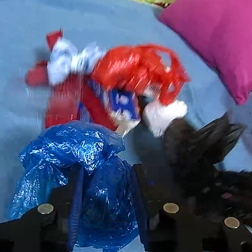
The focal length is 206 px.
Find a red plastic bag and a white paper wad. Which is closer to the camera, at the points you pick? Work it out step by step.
Red plastic bag: pixel (139, 69), depth ≈ 21.6 cm
White paper wad: pixel (164, 114), depth ≈ 24.7 cm
Comparison: 21.6 < 24.7
Closer: red plastic bag
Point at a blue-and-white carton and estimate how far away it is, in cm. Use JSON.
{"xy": [122, 104], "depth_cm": 21.6}
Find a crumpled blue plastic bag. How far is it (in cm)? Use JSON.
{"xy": [102, 186], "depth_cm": 10.9}
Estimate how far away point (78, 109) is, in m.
0.23
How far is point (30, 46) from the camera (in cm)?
31.5
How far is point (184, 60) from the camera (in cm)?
41.2
